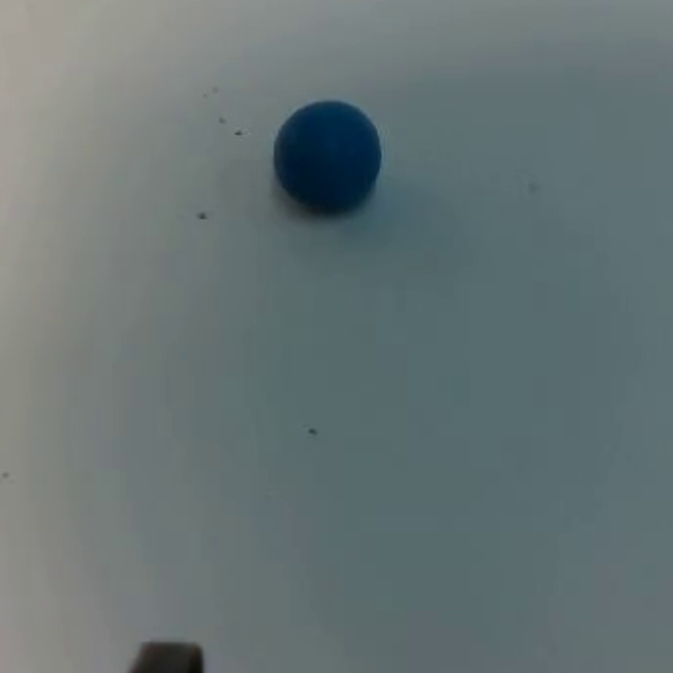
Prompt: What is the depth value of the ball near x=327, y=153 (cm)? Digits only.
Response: 46

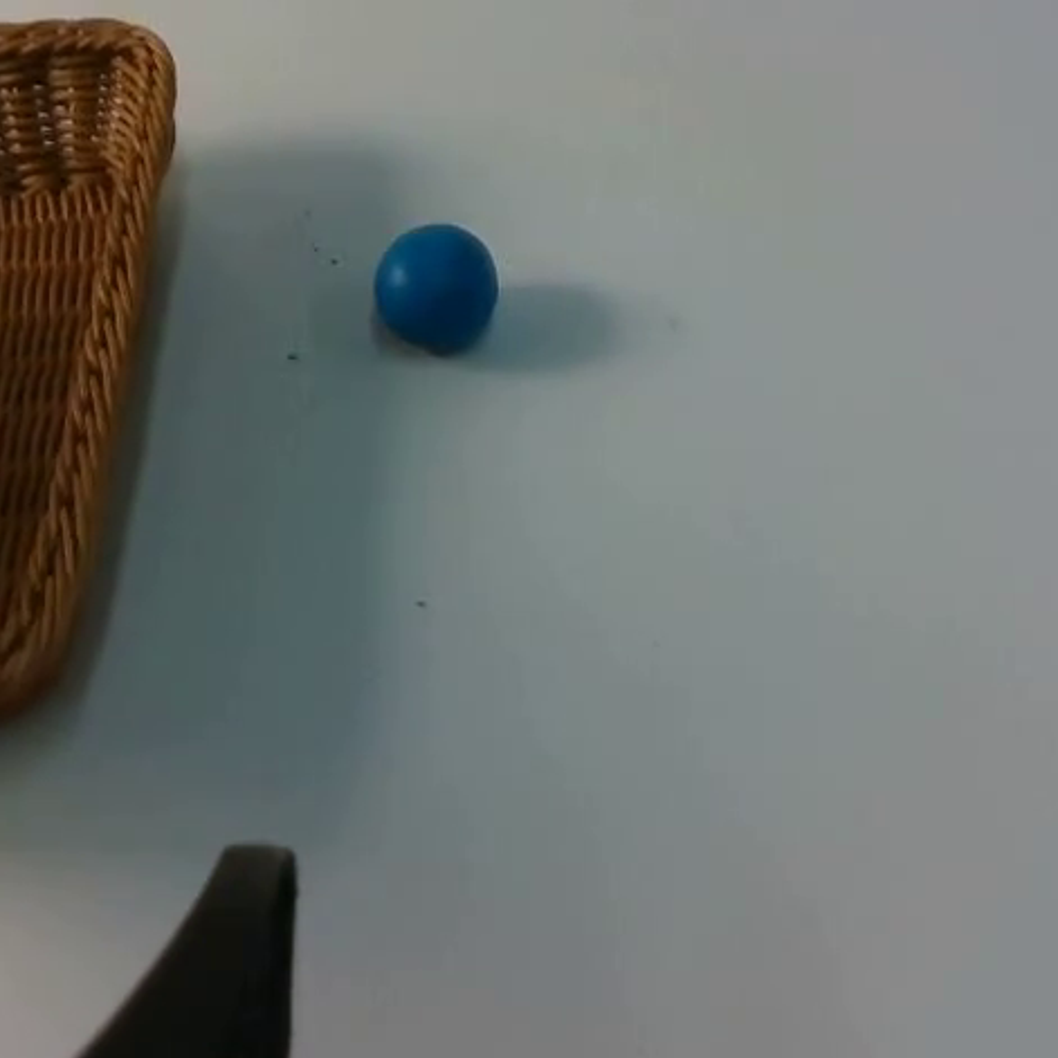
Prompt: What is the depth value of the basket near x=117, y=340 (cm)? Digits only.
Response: 47

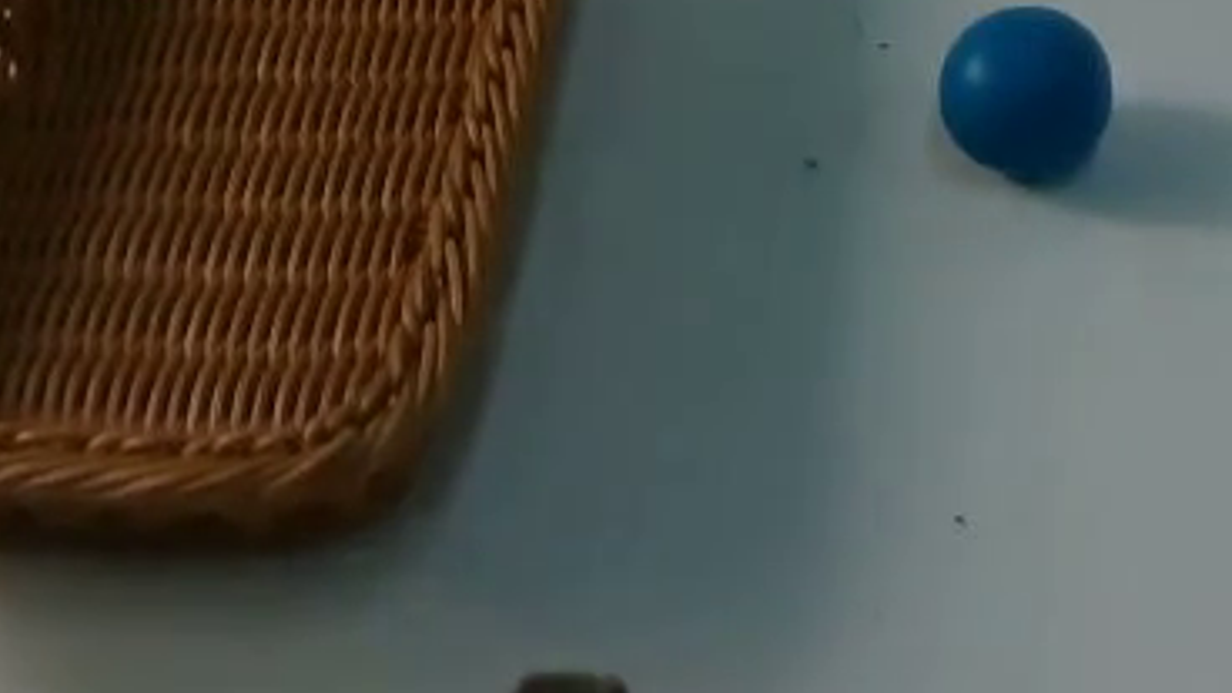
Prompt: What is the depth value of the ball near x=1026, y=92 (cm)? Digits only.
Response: 50

